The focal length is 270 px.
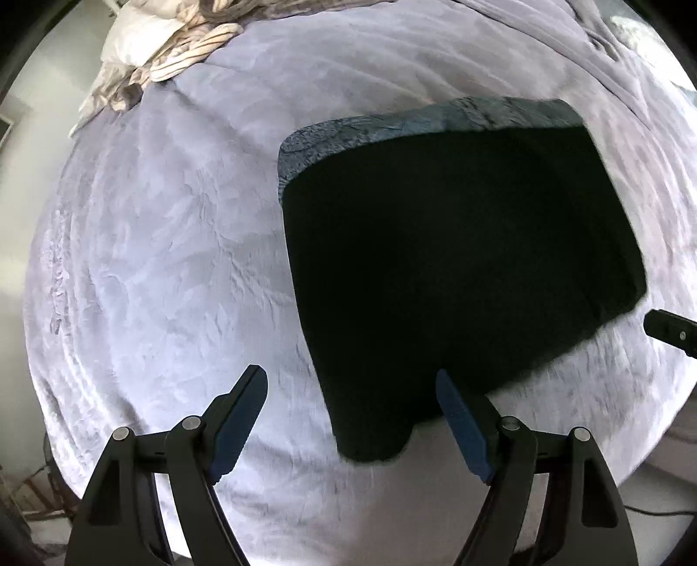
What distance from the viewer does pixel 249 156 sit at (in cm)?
23.1

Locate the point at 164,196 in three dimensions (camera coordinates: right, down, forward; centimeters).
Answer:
(-21.2, -11.2, 23.8)

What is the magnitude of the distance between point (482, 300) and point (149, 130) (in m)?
0.519

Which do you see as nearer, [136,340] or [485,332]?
[485,332]

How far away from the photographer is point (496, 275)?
0.155 m

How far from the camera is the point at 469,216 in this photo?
0.536 feet

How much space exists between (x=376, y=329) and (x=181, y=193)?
0.250 meters

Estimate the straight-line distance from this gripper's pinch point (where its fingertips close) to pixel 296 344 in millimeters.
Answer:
70

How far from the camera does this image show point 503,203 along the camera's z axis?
0.526ft

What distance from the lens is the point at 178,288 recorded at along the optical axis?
0.212 meters

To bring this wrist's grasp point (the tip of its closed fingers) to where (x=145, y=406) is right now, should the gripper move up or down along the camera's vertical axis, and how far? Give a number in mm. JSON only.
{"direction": "down", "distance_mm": 81}

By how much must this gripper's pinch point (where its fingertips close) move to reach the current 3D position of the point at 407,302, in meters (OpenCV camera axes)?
(0.036, -0.030, 0.033)

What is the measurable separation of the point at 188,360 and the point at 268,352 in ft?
0.265

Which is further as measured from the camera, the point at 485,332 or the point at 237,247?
the point at 237,247

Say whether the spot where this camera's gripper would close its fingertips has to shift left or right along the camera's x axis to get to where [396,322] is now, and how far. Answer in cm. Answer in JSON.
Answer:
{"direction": "right", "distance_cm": 2.9}

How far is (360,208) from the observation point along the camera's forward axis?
17.7 centimetres

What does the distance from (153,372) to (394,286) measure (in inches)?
9.35

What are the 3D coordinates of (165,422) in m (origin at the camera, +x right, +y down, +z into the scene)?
(-0.179, 0.125, 0.190)

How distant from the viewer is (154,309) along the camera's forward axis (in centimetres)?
21.1

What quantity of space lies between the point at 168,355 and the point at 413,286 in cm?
22.0

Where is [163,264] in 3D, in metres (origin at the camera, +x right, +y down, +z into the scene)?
(-0.186, -0.030, 0.219)

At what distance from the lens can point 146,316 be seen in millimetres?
212

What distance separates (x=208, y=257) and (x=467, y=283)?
21.1 cm

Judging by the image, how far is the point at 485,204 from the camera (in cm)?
16.2
